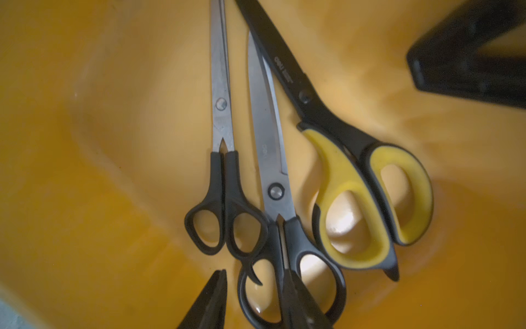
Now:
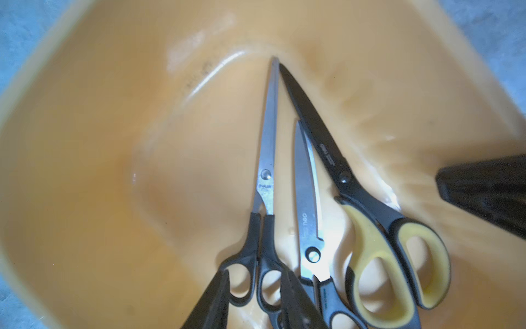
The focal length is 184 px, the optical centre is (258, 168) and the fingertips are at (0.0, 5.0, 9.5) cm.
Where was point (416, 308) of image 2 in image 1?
[392, 243]
